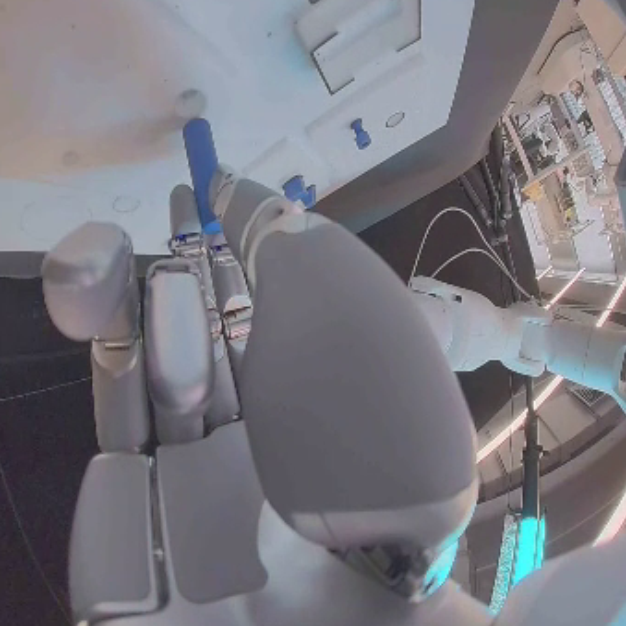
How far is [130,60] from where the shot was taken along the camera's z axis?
0.227 feet

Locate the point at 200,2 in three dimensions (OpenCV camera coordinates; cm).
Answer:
(-4.6, -10.6, 6.4)

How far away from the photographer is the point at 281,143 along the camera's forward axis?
0.614 ft

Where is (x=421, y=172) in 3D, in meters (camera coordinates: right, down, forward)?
(0.222, -0.214, 0.437)

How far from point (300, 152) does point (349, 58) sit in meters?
0.11

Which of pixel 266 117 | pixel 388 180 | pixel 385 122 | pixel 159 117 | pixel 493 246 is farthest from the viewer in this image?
pixel 493 246

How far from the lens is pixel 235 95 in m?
0.12

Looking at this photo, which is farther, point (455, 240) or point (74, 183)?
point (455, 240)

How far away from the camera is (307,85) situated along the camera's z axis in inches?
5.49

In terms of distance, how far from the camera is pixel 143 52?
0.07 m

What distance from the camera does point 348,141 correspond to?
22.2 centimetres

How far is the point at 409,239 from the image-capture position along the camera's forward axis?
69.0 cm

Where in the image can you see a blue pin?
(200, 172)

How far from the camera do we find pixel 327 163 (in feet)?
0.81

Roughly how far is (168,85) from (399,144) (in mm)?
277

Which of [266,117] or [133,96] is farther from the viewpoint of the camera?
[266,117]

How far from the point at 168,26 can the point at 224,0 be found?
0.089ft

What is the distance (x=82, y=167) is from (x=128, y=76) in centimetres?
6.8
